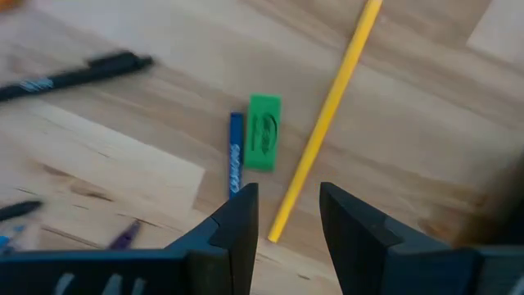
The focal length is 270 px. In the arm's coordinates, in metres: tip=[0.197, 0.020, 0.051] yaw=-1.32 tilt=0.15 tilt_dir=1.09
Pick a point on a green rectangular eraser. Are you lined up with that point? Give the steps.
Green rectangular eraser: at (260, 147)
Where the gripper would land: (295, 149)
Gap right in the picture: about -0.022 m
Gap up in the picture: about 0.003 m
Picture right, in the arm's axes = (cos(yaw), sin(yaw)) = (cos(-1.32), sin(-1.32)) = (0.248, -0.969)
Picture up, in the arm's axes = (-sin(yaw), cos(yaw)) = (0.969, 0.248)
Move = gap right * picture right + gap up * picture up = -0.022 * (0.248, -0.969) + 0.003 * (0.969, 0.248) = (-0.003, 0.022) m
Goal = tip + move = (0.197, 0.020) + (-0.003, 0.022) = (0.194, 0.042) m
Distance to move = sqrt((-0.003)^2 + 0.022^2) = 0.022 m
Lined up (within 0.02 m)? 0.022 >= 0.02, so no
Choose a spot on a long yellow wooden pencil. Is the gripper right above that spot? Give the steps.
Long yellow wooden pencil: at (321, 133)
Where the gripper would land: (295, 149)
Gap right in the picture: about 0.016 m
Gap up in the picture: about 0.011 m
Picture right, in the arm's axes = (cos(yaw), sin(yaw)) = (cos(-1.32), sin(-1.32)) = (0.248, -0.969)
Picture up, in the arm's axes = (-sin(yaw), cos(yaw)) = (0.969, 0.248)
Move = gap right * picture right + gap up * picture up = 0.016 * (0.248, -0.969) + 0.011 * (0.969, 0.248) = (0.015, -0.013) m
Goal = tip + move = (0.197, 0.020) + (0.015, -0.013) = (0.212, 0.007) m
Distance to move = sqrt(0.015^2 + (-0.013)^2) = 0.01985 m
Lined up (within 0.02 m)? 0.01985 < 0.02, so yes
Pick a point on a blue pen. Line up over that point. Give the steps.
Blue pen: at (237, 117)
Where the gripper would land: (295, 149)
Gap right in the picture: about -0.036 m
Gap up in the picture: about 0.022 m
Picture right, in the arm's axes = (cos(yaw), sin(yaw)) = (cos(-1.32), sin(-1.32)) = (0.248, -0.969)
Picture up, in the arm's axes = (-sin(yaw), cos(yaw)) = (0.969, 0.248)
Move = gap right * picture right + gap up * picture up = -0.036 * (0.248, -0.969) + 0.022 * (0.969, 0.248) = (0.012, 0.040) m
Goal = tip + move = (0.197, 0.020) + (0.012, 0.040) = (0.209, 0.060) m
Distance to move = sqrt(0.012^2 + 0.040^2) = 0.042 m
Lined up before moving (within 0.02 m)? 0.042 >= 0.02, so no
